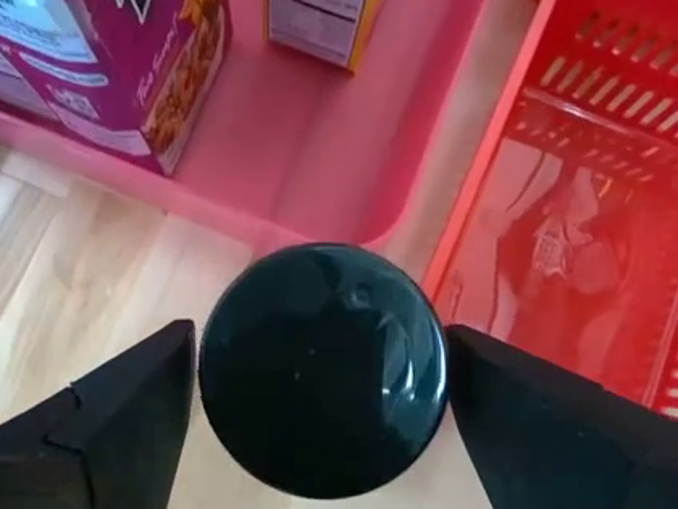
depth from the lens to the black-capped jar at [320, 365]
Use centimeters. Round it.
That's 9 cm.

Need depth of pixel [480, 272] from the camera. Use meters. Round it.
Estimated at 0.21 m.

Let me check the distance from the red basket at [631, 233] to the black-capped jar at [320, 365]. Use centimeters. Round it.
About 18 cm apart.

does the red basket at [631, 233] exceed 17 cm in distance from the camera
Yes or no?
Yes.

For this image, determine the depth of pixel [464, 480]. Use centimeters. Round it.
About 20 cm from the camera.

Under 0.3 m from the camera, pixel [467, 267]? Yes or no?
Yes.

